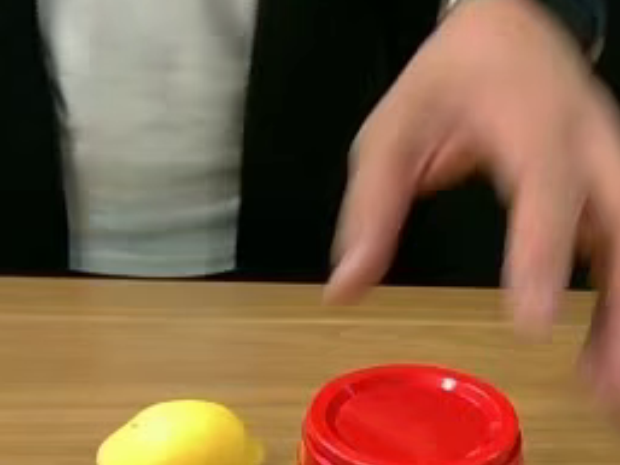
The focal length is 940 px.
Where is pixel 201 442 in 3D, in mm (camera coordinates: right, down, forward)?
(-44, 87, 386)

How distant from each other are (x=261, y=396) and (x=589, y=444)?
0.173m

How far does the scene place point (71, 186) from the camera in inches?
27.76

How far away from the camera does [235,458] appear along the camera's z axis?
0.394 meters

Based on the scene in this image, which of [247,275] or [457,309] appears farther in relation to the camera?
[247,275]

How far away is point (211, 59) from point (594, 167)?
1.386ft

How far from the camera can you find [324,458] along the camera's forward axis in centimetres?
24.9

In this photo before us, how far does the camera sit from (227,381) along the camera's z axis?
1.695 feet

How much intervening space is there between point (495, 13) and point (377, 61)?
1.159 ft

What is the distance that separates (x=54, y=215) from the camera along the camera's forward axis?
708mm

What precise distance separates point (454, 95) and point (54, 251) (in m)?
0.467

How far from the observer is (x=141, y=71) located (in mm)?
671

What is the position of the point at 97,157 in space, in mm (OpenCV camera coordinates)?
(-151, -53, 693)

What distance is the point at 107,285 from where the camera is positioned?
64.0cm

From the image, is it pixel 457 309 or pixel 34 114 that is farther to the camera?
pixel 34 114

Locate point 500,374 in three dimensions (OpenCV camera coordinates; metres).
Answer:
(0.109, 0.081, 0.523)

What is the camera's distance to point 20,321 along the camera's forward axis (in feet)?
1.928

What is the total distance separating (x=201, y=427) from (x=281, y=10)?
36.3 centimetres

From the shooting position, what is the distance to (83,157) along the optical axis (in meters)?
0.694

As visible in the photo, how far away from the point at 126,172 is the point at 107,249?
66mm

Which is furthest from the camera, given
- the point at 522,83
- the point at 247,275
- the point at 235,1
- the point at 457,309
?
the point at 247,275

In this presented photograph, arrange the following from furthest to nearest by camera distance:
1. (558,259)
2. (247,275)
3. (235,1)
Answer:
(247,275), (235,1), (558,259)

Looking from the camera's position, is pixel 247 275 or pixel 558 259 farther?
pixel 247 275
